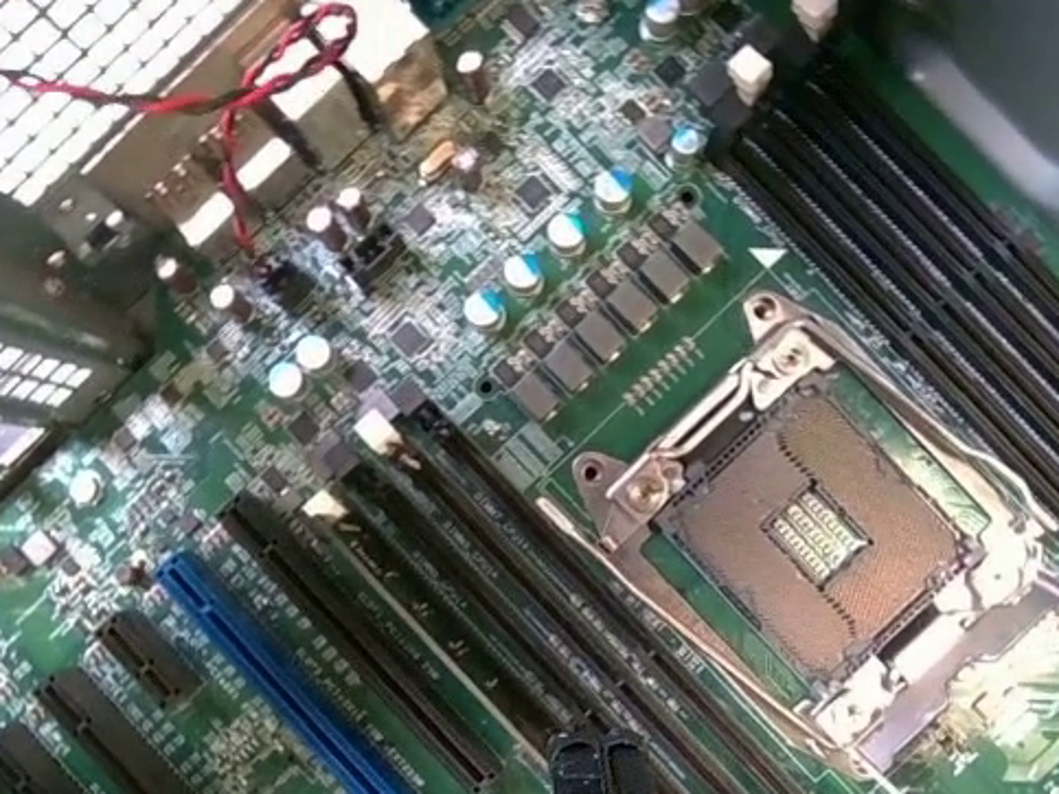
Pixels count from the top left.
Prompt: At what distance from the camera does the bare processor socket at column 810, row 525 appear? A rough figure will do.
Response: approximately 20 cm

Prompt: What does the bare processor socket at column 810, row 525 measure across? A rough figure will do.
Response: approximately 6 cm

